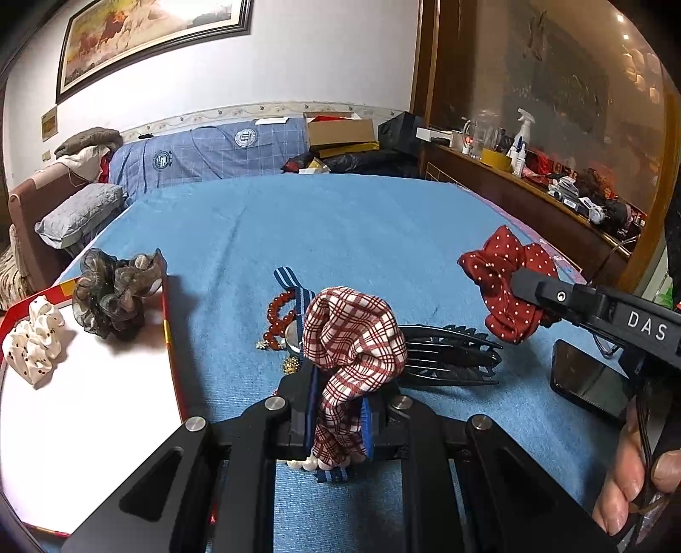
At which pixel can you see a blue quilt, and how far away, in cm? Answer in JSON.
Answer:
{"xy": [204, 149], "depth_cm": 128.9}

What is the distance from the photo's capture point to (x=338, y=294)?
8.5 cm

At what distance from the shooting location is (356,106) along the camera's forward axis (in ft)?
4.898

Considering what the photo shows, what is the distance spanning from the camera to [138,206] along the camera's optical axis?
0.425 meters

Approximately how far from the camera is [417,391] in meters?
0.175

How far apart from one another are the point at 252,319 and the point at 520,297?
8.18 inches

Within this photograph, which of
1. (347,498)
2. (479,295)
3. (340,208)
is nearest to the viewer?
(347,498)

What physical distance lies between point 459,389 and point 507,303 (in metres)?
0.082

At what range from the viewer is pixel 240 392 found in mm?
163

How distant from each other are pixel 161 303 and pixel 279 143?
1.428m

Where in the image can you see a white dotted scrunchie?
[34,340]

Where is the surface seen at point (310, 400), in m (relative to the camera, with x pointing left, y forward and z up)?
(0.009, 0.080, -0.038)

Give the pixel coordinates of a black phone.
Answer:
(590, 385)

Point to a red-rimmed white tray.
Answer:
[98, 409]

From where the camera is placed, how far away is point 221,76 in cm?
120.4

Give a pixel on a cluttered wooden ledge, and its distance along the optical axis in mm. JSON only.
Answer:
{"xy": [537, 191], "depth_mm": 521}

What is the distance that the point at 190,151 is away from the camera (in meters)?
1.273

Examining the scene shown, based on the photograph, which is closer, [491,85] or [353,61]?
[491,85]

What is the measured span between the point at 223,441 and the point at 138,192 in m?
1.854

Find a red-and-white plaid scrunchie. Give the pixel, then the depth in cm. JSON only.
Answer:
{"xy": [353, 340], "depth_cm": 8.8}

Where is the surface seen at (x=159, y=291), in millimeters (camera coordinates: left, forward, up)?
(187, 228, -8)

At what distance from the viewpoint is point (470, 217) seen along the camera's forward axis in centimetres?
46.9

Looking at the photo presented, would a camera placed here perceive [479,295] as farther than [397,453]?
Yes
